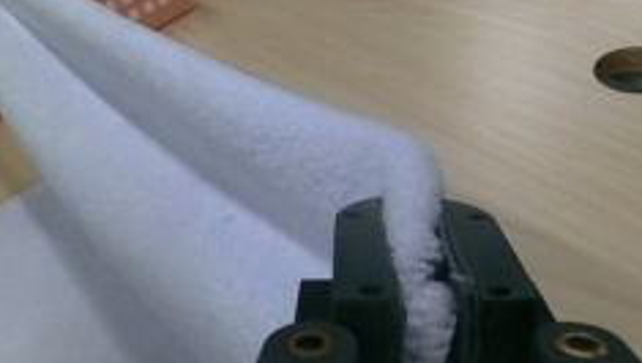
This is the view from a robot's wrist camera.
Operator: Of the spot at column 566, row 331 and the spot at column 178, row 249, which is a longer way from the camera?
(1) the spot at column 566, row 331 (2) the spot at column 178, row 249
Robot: 2
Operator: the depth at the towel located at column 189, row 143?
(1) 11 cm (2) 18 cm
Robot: 2
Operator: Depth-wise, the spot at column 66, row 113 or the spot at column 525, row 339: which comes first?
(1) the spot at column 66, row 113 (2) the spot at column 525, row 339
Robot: 2
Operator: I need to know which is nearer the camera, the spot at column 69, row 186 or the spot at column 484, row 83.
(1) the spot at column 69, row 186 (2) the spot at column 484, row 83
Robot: 1
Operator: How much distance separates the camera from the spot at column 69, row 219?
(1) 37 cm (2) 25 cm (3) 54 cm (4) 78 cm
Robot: 1
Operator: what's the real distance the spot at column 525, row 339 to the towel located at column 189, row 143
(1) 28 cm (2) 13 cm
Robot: 2
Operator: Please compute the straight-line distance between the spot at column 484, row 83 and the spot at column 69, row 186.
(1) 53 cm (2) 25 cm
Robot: 2
